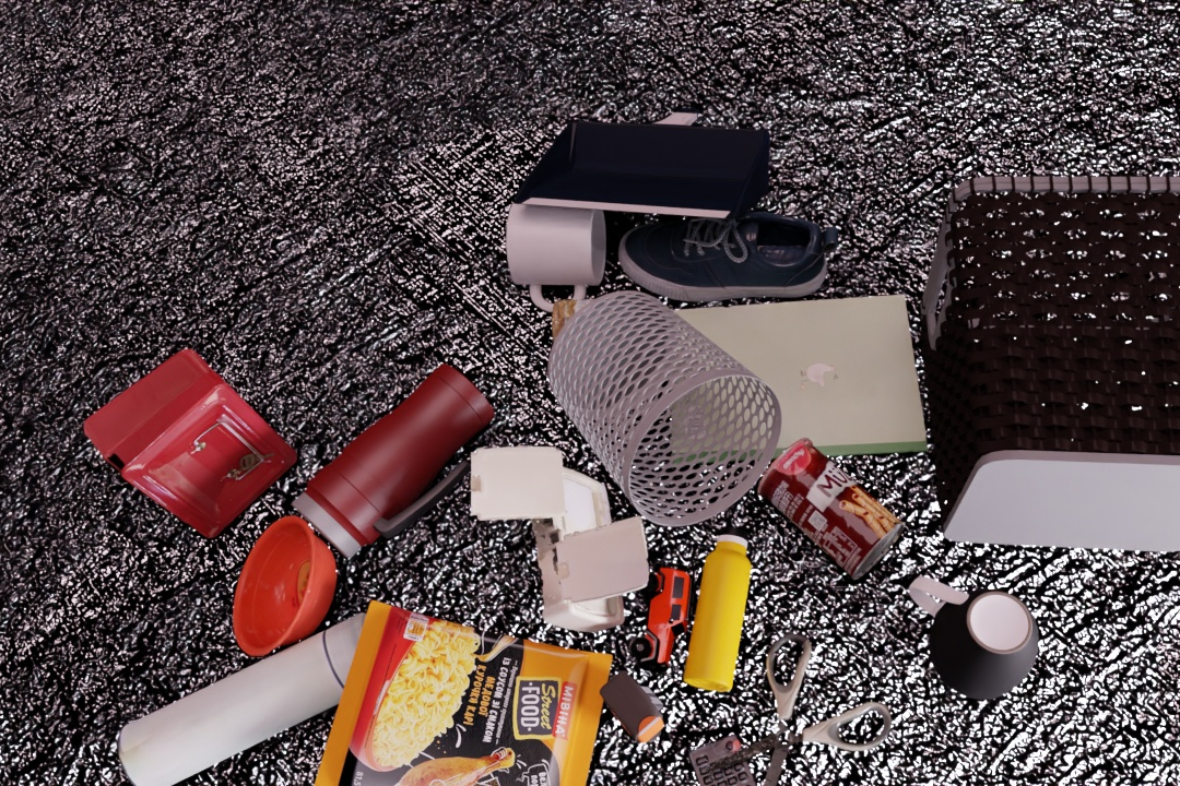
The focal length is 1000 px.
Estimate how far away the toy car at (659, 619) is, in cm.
90.2
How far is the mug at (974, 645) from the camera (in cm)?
84.9
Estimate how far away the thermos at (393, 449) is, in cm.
98.3
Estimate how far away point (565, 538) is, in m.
0.811
